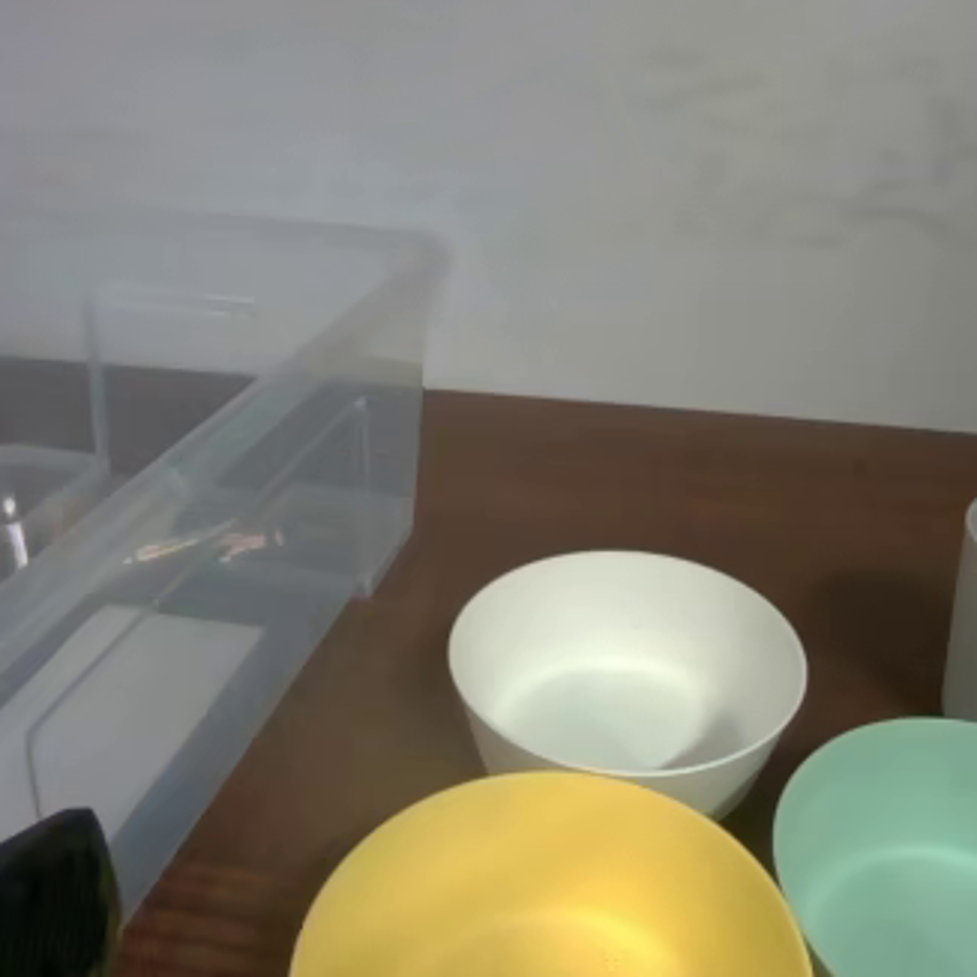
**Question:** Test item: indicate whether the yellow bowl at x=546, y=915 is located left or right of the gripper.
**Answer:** left

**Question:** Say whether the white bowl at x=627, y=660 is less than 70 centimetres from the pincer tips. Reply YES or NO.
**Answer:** YES

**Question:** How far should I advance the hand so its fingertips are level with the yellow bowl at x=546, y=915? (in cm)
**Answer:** 13.3

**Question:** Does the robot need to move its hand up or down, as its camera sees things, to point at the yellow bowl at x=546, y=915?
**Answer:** down

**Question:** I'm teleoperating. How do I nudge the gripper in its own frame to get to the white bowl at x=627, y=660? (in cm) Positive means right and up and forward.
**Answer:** 1.6, -14.2, 24.9

